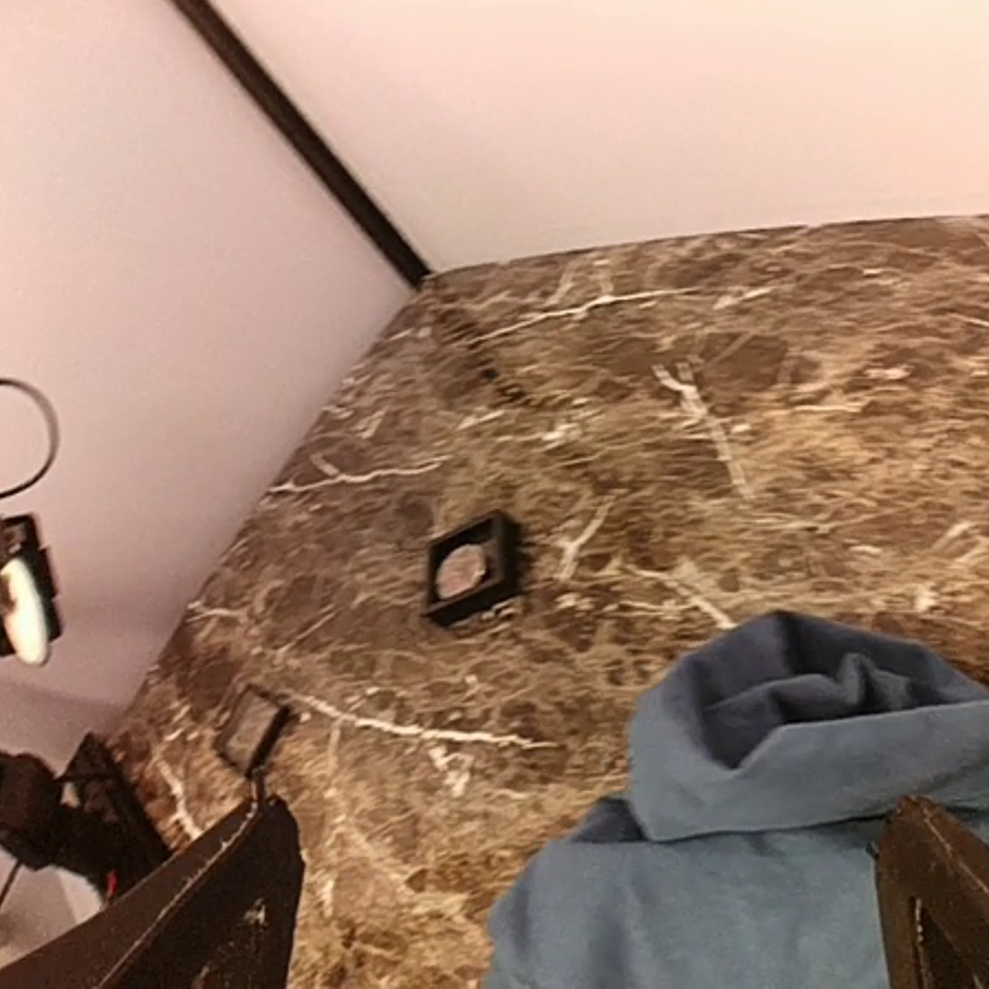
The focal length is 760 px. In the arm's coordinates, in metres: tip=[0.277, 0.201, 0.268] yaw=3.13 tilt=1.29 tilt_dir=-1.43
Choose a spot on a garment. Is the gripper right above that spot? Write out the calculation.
Garment: pixel (725, 873)
Spot straight below the gripper: (831, 958)
Gap right in the picture: about -0.033 m
Gap up in the picture: about 0.037 m
Picture right, in the arm's axes = (cos(yaw), sin(yaw)) = (cos(3.13), sin(3.13)) = (-1.000, 0.012)
Picture up, in the arm's axes = (-sin(yaw), cos(yaw)) = (-0.012, -1.000)
Move = gap right * picture right + gap up * picture up = -0.033 * (-1.000, 0.012) + 0.037 * (-0.012, -1.000) = (0.033, -0.037) m
Goal = tip + move = (0.277, 0.201) + (0.033, -0.037) = (0.310, 0.164) m
Distance to move = sqrt(0.033^2 + (-0.037)^2) = 0.050 m
Lined up (within 0.02 m)? 0.050 >= 0.02, so no
